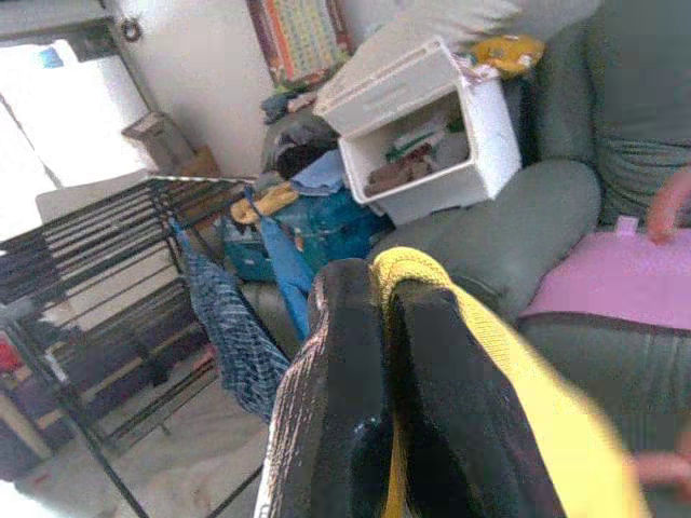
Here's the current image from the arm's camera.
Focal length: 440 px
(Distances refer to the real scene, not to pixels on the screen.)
Going straight from the spot at (317, 185) to the spot at (660, 349) covers 83.9cm.
Measured from the camera, the spot at (419, 182) is 103.3cm away.
The depth at the spot at (660, 349) is 67.7cm.
The depth of the spot at (540, 60) is 124.5cm.
Checking the spot at (674, 367) against the spot at (559, 203), the one with less depth is the spot at (674, 367).
In camera coordinates, the spot at (661, 166) has a depth of 97.4cm.
The estimated depth of the spot at (317, 185) from the camera is 119.2cm.
